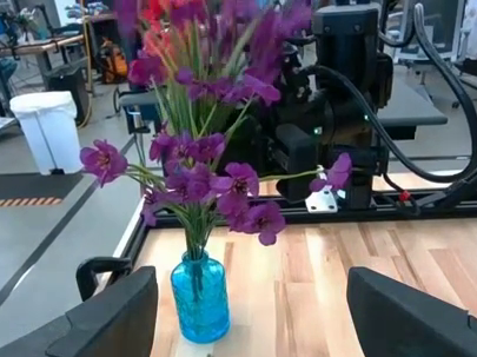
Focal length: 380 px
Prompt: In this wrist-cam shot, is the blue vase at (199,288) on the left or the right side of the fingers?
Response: left

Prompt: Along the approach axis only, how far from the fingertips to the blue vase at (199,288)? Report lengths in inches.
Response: 10.9

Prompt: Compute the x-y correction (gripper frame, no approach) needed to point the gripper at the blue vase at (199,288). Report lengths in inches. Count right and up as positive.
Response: (-1.3, -6.5)

